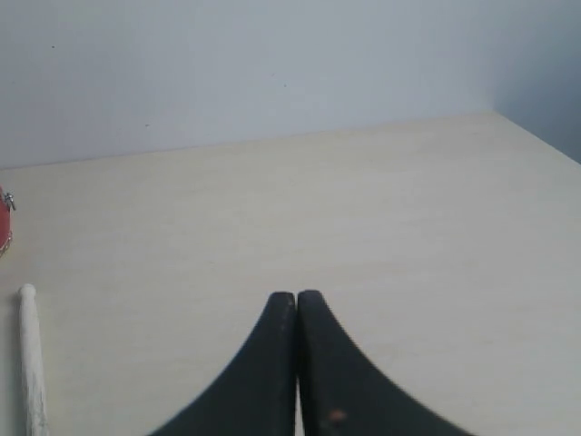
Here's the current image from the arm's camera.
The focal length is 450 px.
sensor-to-surface at (x=299, y=250) distance (centimeters) ... 44.7
sensor-to-surface at (x=482, y=343) distance (centimeters) ... 33.8
sensor-to-surface at (x=488, y=93) distance (centimeters) ... 70.5
